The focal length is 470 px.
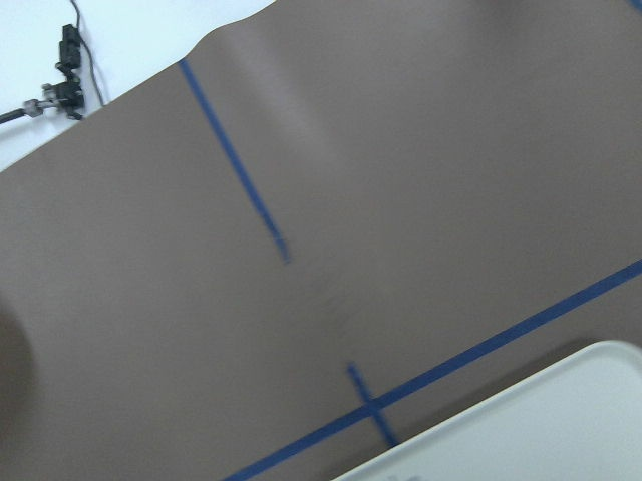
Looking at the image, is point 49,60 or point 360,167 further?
point 49,60

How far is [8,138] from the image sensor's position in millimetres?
642

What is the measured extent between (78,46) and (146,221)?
13.74 inches

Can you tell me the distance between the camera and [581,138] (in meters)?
0.400

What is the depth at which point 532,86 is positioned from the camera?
0.416 m

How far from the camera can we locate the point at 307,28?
47.3 centimetres

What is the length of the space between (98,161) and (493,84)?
0.403m

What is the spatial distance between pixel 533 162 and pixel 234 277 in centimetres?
28.7

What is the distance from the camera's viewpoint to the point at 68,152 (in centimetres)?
50.6

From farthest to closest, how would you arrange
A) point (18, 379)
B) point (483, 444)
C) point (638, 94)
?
point (18, 379) → point (638, 94) → point (483, 444)

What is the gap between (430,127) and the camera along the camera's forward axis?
429 millimetres

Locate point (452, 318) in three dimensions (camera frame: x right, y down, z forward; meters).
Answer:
(0.111, 0.063, 0.395)

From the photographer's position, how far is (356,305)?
41.4 centimetres

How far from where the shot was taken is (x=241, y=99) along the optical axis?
0.474m

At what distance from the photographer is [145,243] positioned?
468 mm

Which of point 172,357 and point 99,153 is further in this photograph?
point 99,153

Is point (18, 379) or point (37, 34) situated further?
point (37, 34)

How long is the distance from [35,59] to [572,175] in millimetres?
693

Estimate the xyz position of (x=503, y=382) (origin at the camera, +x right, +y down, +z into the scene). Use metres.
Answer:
(0.147, 0.113, 0.378)

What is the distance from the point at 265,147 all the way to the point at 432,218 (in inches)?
6.93

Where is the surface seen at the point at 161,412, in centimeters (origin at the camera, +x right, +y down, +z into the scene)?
(-15.0, 15.8, 43.5)

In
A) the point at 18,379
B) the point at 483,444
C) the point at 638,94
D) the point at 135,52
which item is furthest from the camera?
the point at 135,52

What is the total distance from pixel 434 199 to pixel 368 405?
0.616 ft
